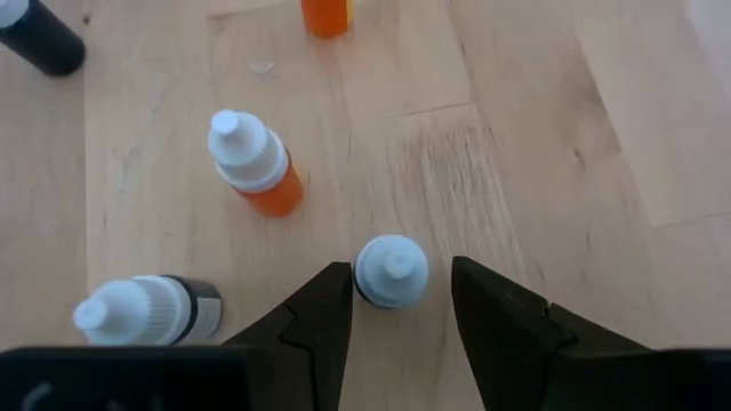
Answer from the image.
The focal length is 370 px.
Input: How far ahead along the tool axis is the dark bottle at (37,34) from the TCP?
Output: ~1.4 in
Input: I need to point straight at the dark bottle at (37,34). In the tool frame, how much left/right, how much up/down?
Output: 4.7 in to the left, then 2.6 in up
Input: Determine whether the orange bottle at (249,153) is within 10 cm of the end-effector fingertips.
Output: yes
